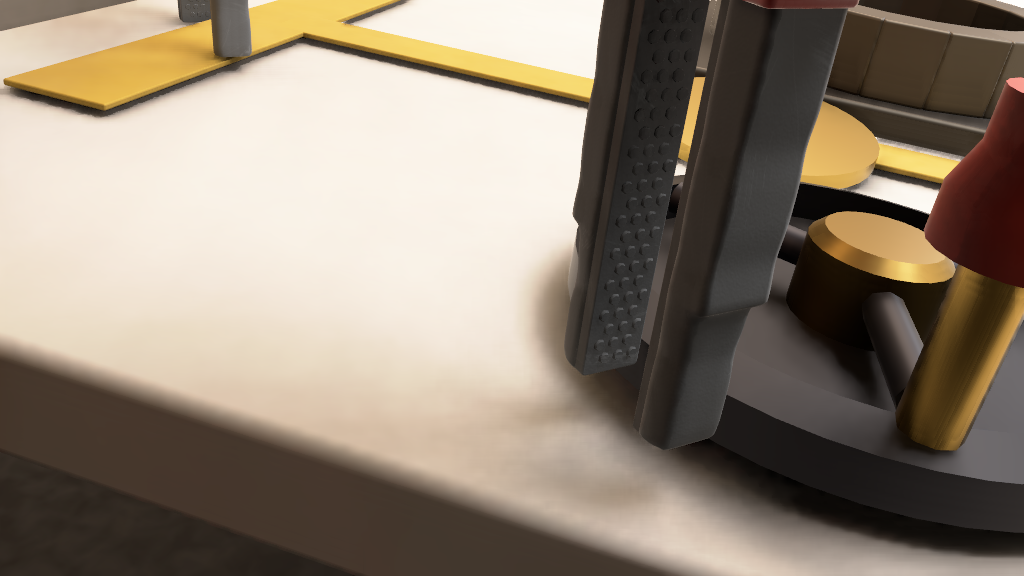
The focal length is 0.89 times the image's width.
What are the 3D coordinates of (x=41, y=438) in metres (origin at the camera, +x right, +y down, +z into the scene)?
(-0.126, 0.040, 0.243)

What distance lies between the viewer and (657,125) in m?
0.20

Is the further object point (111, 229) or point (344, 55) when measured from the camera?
point (344, 55)

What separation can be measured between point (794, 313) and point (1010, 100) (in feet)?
0.39

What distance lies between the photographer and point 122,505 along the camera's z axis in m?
1.19

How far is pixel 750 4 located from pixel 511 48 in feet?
1.45

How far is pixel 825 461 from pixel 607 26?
0.11 metres

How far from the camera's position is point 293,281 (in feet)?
0.93

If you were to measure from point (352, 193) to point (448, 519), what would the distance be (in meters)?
0.17

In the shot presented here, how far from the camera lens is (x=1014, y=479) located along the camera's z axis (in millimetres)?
205

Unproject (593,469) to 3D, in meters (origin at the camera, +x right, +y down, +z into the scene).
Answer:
(0.020, 0.045, 0.223)

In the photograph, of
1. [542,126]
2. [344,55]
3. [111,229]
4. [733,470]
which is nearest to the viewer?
[733,470]

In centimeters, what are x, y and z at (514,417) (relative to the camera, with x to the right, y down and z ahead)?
(0.1, 3.4, 23.7)

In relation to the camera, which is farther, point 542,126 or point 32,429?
point 542,126

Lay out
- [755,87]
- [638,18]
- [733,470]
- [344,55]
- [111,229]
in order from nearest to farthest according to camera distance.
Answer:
[755,87] < [638,18] < [733,470] < [111,229] < [344,55]

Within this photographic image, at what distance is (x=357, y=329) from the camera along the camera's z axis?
263mm

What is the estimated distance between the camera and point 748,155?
6.56 inches

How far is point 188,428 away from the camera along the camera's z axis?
225 millimetres

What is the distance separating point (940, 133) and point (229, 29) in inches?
15.26

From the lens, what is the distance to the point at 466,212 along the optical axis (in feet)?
1.14

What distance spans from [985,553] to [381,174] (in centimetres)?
25.0

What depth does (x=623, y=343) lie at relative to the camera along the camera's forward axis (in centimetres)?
22.8
